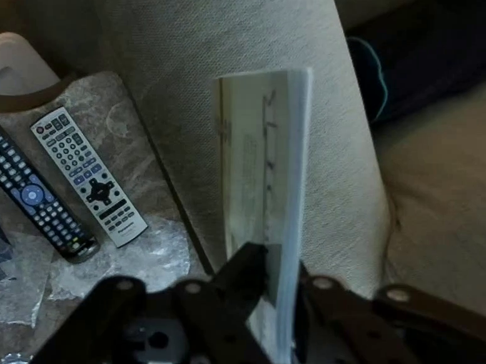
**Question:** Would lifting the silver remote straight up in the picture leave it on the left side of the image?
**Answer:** yes

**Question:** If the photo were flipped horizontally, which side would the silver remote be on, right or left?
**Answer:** right

